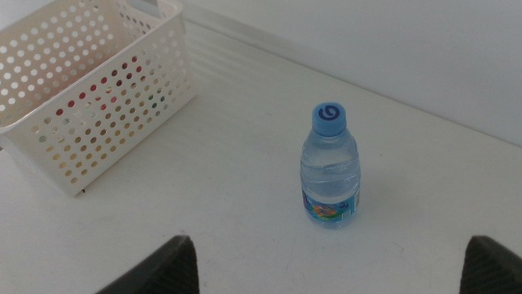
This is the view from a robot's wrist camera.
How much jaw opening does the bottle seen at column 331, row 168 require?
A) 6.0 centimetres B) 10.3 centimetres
A) 6.0 centimetres

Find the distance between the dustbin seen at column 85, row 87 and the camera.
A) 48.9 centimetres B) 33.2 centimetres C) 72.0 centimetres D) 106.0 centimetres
A) 48.9 centimetres

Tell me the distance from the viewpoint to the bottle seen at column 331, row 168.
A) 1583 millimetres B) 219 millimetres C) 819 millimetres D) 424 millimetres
D) 424 millimetres

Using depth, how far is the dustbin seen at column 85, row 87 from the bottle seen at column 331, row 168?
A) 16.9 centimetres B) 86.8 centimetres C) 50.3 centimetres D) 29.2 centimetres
D) 29.2 centimetres

